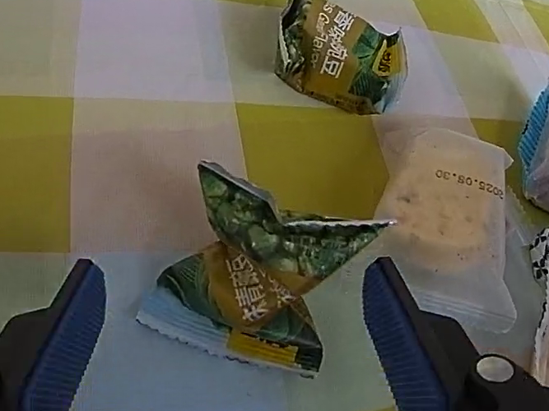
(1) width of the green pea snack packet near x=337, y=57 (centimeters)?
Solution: ~5.2 cm
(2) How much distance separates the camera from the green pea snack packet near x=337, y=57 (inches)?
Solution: ~7.2 in
